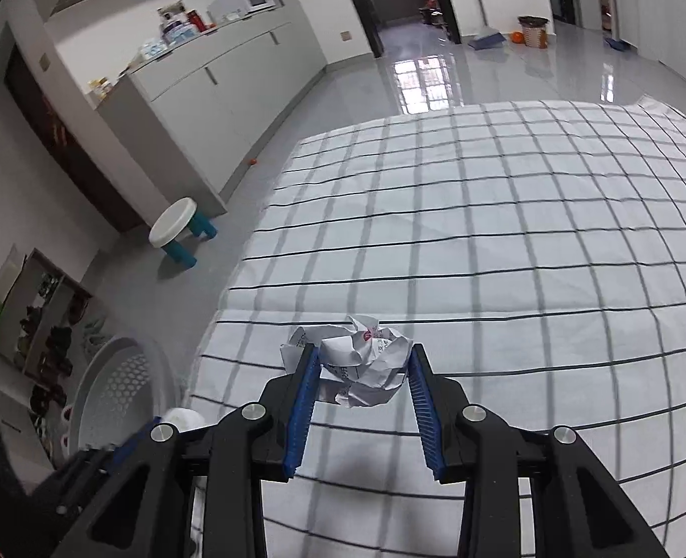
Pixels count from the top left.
Tell me the distance between the camera and point (493, 135). No need to be exact. Tell me briefly. -> Approximately 30 cm.
point (412, 123) vs point (179, 165), which is further away
Answer in a sentence. -> Point (179, 165) is more distant.
Which of these is closer to the viewer: point (444, 154) or point (577, 189)? Tell me briefly. -> Going with point (577, 189).
what is distance of point (548, 446) to the camera
No need to be exact. Answer in a sentence. -> Its depth is about 6 cm.
What's the distance from my viewpoint to point (498, 233)? No need to be exact. Tell me briefly. -> Looks like 22 cm.
dist point (493, 135) to point (548, 446)? No need to be exact. Tell me briefly. -> 35 cm or so.
Can you estimate how far point (179, 165) is from point (577, 189)? No need to be exact. Tell me briefly. -> Just about 142 cm.
